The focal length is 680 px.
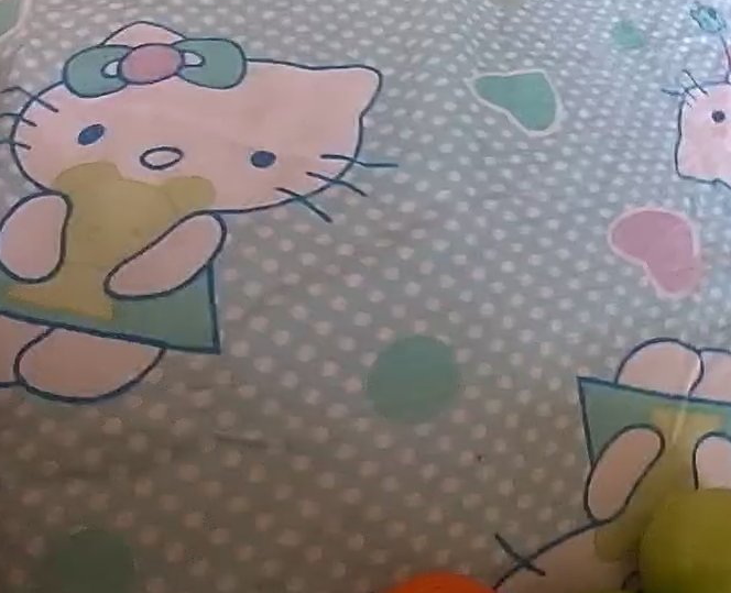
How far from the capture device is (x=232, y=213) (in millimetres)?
158

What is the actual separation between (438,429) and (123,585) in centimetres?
7.4

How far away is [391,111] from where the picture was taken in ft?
0.612

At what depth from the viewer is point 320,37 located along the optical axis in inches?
7.72

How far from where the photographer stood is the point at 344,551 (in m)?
0.127

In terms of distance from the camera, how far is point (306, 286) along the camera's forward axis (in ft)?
0.503

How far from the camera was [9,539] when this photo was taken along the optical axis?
11.3cm

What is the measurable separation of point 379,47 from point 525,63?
0.049m

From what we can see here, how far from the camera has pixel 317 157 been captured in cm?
17.2

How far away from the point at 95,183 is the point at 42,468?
6.8 centimetres

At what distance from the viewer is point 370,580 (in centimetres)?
12.6

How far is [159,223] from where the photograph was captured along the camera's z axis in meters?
0.153

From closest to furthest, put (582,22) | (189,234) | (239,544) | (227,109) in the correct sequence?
1. (239,544)
2. (189,234)
3. (227,109)
4. (582,22)

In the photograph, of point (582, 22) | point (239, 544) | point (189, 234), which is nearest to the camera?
point (239, 544)

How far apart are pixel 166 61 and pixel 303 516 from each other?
5.09 inches

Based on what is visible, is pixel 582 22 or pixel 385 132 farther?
pixel 582 22

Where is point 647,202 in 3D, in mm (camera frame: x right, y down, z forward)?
(84, -32, 195)

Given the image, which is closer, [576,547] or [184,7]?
[576,547]

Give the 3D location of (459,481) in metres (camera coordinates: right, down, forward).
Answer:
(0.020, 0.040, 0.141)

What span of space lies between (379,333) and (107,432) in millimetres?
62

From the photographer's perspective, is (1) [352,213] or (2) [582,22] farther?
(2) [582,22]

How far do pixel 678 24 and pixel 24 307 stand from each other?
0.261m

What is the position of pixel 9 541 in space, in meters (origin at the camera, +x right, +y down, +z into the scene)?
(-0.070, 0.042, 0.112)
